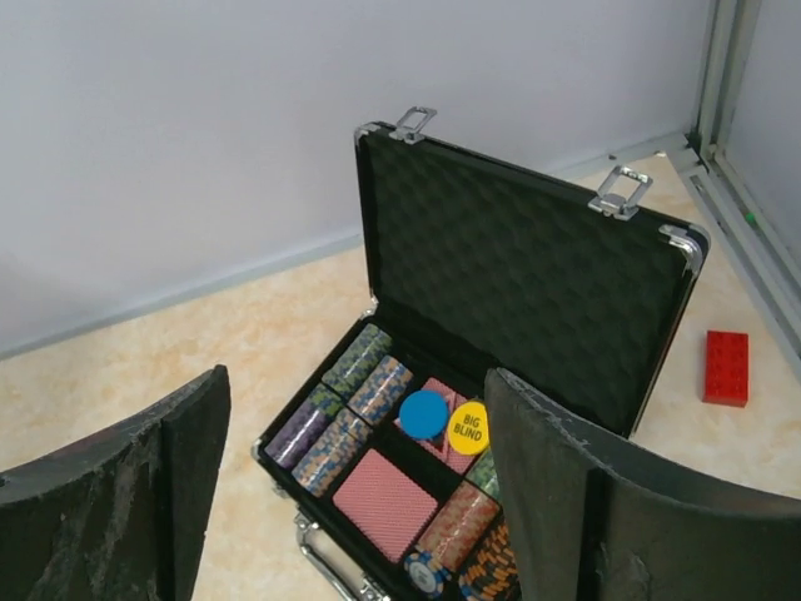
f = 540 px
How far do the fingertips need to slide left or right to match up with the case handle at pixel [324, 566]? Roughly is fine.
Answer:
Left by 4 centimetres
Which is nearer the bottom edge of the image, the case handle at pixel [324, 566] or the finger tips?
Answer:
The case handle at pixel [324, 566]
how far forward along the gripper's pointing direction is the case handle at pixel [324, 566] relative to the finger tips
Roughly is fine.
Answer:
6 centimetres
